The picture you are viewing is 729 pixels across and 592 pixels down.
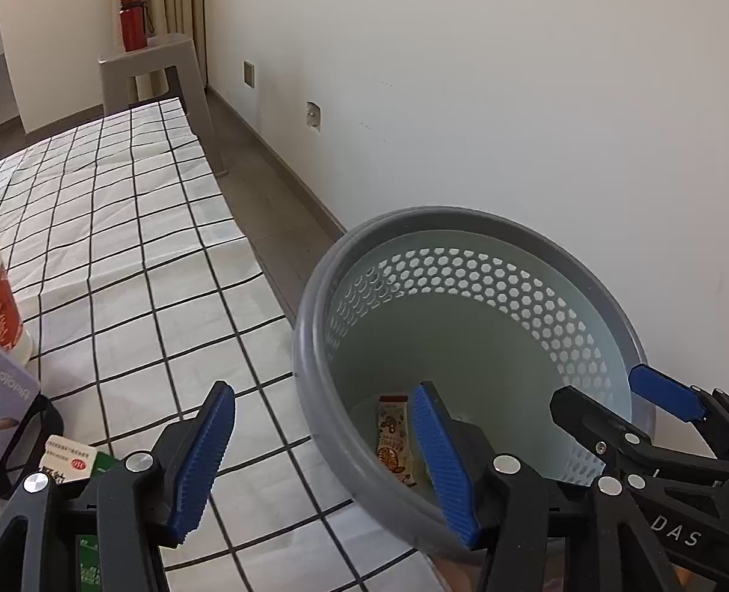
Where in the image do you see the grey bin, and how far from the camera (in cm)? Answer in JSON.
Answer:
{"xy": [314, 317], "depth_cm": 20.1}

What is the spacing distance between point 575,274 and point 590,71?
0.784ft

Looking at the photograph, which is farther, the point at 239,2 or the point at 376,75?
the point at 239,2

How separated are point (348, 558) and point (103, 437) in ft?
0.47

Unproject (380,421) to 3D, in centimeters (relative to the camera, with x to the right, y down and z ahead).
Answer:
(2.1, 14.8, 42.1)

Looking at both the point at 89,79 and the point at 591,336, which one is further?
the point at 89,79

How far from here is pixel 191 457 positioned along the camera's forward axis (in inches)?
2.93

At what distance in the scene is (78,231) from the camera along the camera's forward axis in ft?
0.84

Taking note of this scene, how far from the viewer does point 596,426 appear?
0.391 ft

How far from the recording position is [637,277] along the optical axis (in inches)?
13.42

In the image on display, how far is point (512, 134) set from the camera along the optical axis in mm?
425

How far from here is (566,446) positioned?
274 millimetres

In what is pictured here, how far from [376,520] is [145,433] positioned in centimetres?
12.8

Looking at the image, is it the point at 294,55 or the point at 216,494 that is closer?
the point at 216,494

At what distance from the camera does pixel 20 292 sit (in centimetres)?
20.1

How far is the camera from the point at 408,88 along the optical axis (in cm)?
54.3

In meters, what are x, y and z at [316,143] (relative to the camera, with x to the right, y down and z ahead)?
(-0.115, -0.384, 0.873)

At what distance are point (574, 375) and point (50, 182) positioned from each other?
1.950 ft
